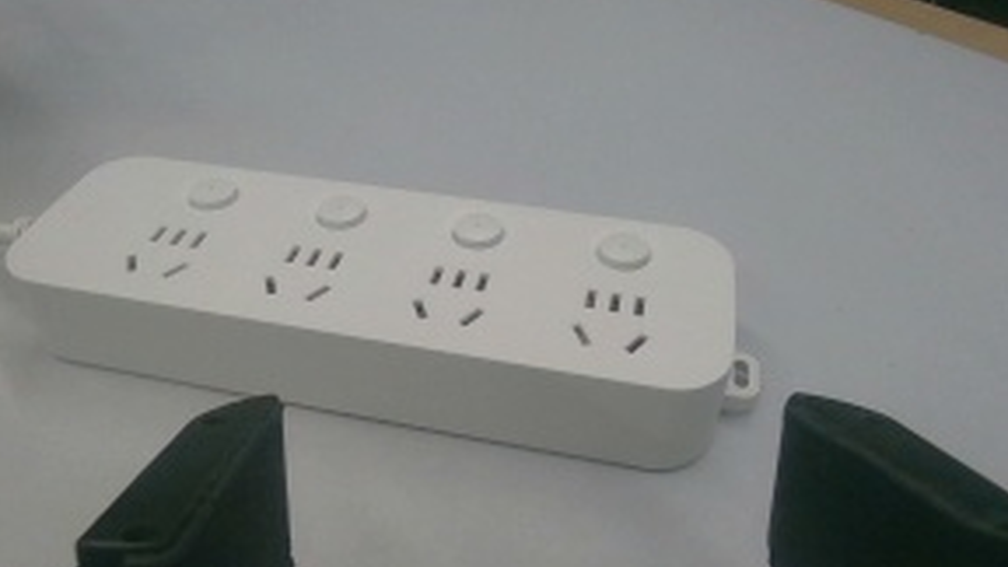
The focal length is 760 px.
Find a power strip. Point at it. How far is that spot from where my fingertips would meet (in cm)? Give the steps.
Where the fingertips would meet: at (507, 439), depth ≈ 11.2 cm
Power strip: at (491, 320), depth ≈ 19.4 cm
Ahead = object depth − fingertip depth = 19.4 − 11.2 = 8.2 cm
Right of the fingertips ≈ 0.3 cm
Down from the fingertips ≈ -2.5 cm
Total distance = √(ahead² + right² + down²) = √(8.2² + 0.3² + (-2.5)²) = 8.6 cm
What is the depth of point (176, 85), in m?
0.355
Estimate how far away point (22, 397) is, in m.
0.219
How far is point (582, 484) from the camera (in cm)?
19.8
